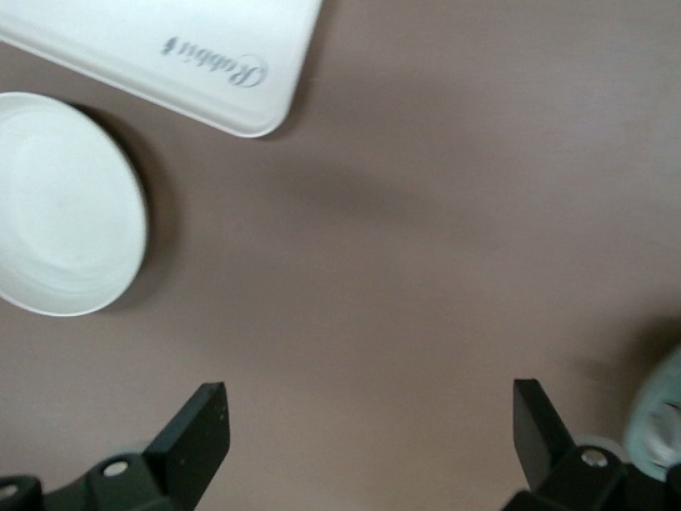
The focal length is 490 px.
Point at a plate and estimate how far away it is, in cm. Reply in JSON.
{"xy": [61, 205], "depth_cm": 43.5}
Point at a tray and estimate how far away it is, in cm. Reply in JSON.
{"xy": [163, 0], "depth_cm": 37.9}
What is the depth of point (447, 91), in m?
0.36
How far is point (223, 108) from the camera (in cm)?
39.2
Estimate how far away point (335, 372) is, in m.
0.44
